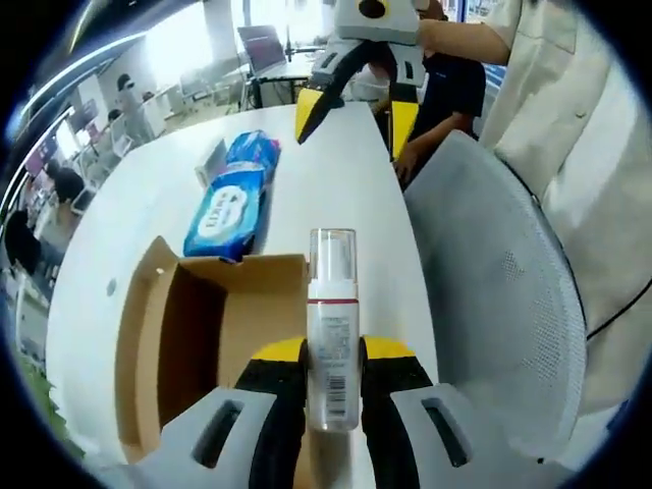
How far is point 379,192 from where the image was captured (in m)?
0.373

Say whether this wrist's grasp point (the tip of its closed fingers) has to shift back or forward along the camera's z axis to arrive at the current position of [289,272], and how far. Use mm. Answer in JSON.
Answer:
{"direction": "forward", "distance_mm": 99}

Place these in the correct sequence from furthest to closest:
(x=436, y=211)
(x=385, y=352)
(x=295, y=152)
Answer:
(x=295, y=152) → (x=436, y=211) → (x=385, y=352)

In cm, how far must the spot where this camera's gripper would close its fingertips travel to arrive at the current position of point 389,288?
16.7

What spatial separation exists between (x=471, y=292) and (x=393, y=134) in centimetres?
24.5

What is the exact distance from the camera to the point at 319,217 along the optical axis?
1.123ft

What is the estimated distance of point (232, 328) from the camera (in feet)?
0.790

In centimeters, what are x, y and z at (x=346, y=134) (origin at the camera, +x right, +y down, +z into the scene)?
(3.3, -27.1, 49.4)

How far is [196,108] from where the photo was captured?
3017mm

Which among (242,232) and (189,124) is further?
(189,124)

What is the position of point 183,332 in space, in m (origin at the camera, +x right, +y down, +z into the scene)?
(-0.170, 0.102, 0.184)

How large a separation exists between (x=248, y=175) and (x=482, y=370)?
0.467 meters

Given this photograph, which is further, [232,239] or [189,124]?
[189,124]

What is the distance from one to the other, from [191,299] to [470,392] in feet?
1.186

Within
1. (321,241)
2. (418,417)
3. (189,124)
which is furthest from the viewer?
(189,124)

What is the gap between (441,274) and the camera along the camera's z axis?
0.312 metres

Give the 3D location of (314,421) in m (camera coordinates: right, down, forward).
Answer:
(-0.011, 0.100, 0.089)

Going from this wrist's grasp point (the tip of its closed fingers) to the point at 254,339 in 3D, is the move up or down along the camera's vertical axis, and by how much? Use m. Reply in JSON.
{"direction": "down", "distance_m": 0.070}

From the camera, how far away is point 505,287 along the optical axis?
0.655 ft

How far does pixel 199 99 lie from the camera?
2.946m

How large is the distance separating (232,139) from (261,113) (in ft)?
0.589

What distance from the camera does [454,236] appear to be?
0.288m

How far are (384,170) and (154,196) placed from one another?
0.569 metres

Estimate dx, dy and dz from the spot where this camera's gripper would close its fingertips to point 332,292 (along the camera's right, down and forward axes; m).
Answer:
(0.002, -0.024, -0.013)

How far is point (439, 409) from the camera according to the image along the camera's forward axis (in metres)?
0.047

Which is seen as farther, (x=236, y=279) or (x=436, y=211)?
(x=436, y=211)

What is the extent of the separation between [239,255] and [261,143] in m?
0.250
